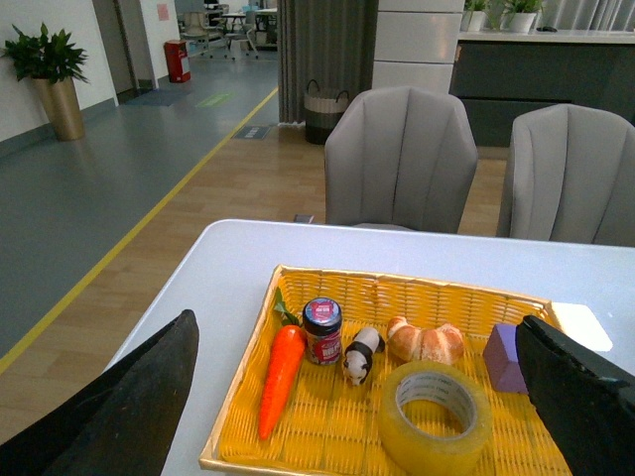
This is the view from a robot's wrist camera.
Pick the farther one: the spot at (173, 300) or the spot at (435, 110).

the spot at (435, 110)

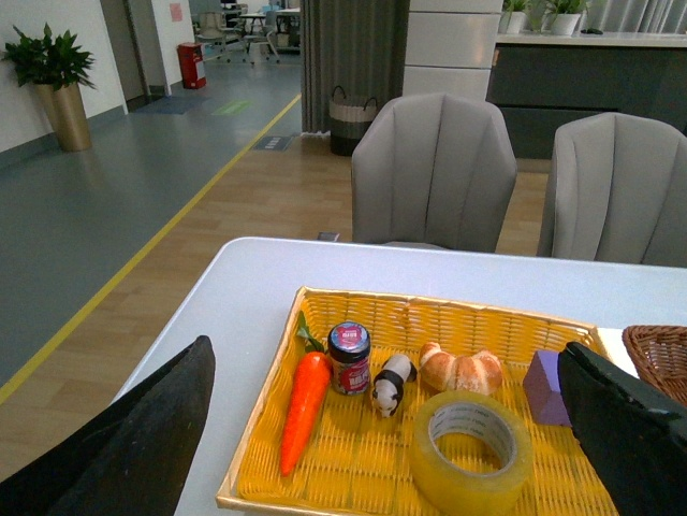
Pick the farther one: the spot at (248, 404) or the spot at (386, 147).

the spot at (386, 147)

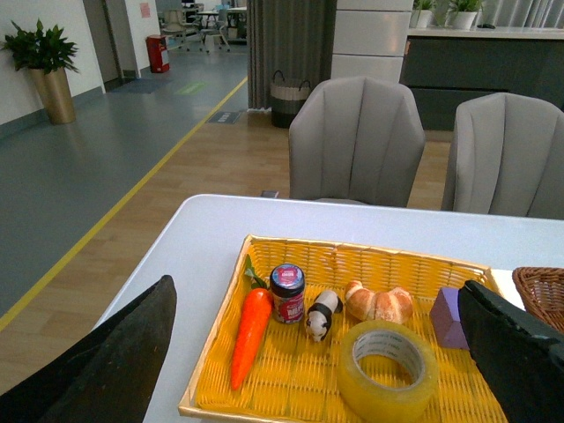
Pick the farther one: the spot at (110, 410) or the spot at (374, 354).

the spot at (374, 354)

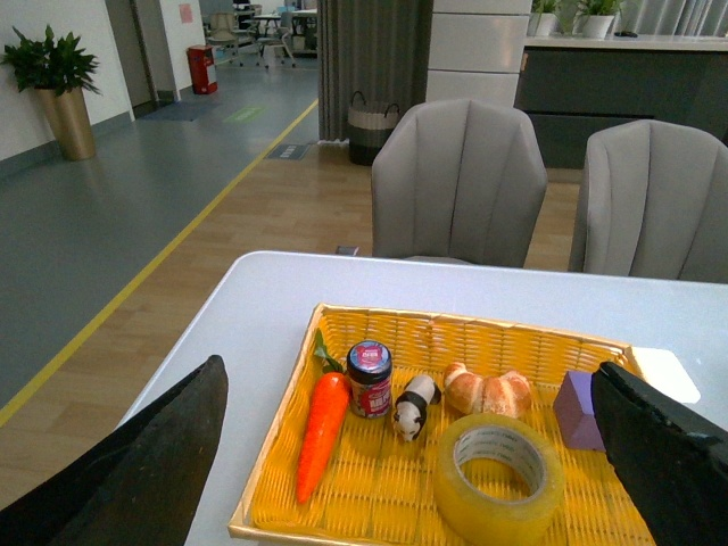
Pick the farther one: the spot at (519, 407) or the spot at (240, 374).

the spot at (240, 374)

